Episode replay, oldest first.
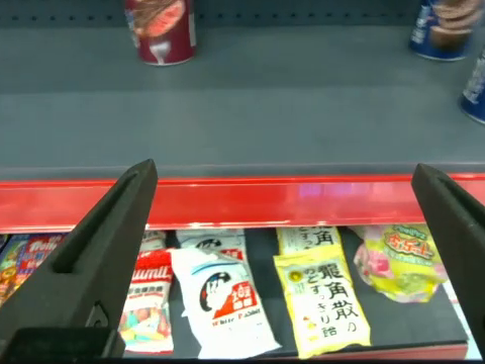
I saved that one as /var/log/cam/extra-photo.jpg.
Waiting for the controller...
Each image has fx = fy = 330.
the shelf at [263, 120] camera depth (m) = 0.256
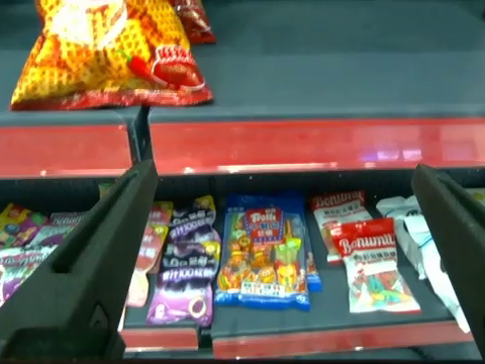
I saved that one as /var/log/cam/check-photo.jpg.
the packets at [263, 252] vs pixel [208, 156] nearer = pixel [208, 156]
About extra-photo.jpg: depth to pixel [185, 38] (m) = 0.318
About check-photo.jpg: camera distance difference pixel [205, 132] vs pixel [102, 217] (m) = 0.135
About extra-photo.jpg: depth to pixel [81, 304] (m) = 0.074
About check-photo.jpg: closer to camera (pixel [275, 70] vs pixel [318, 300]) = pixel [275, 70]
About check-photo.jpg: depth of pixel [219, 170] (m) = 0.240
